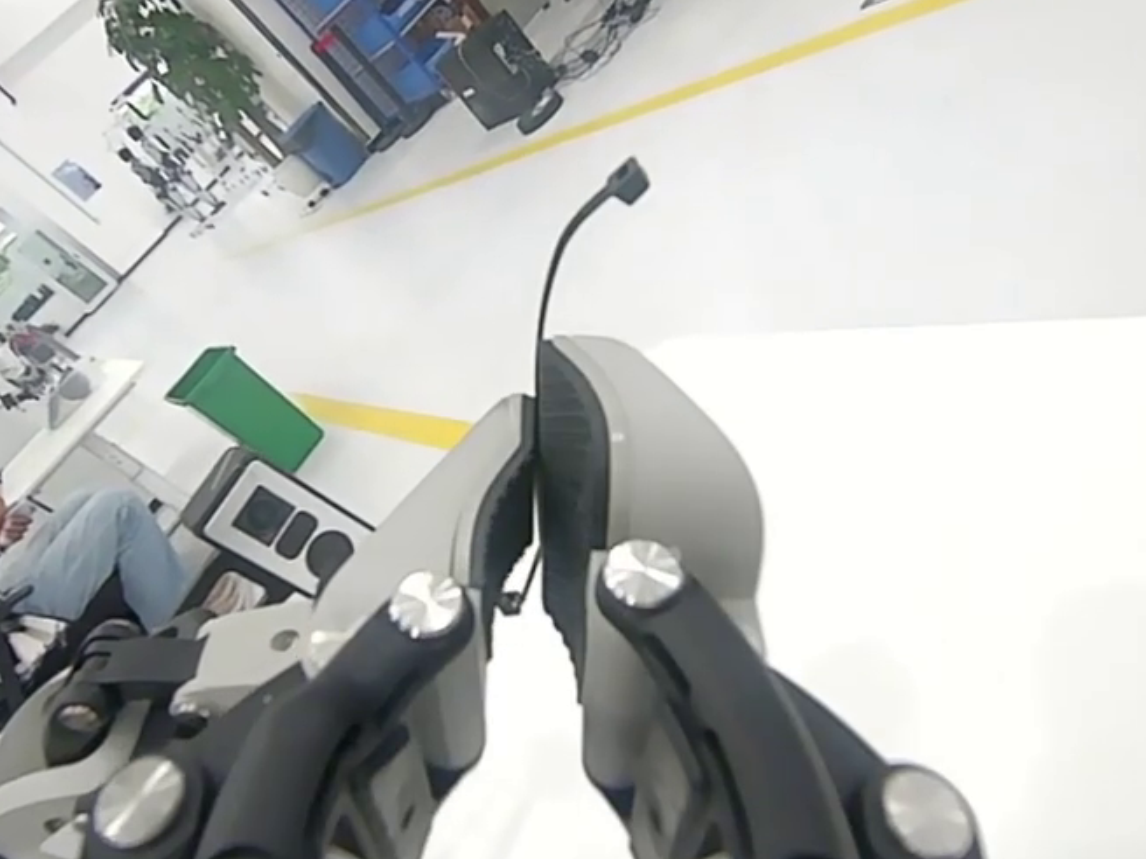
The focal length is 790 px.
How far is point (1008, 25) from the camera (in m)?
1.747
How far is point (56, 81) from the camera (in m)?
6.260
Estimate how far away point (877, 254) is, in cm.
155.7
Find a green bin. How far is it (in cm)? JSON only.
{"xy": [221, 387], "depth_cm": 245.9}
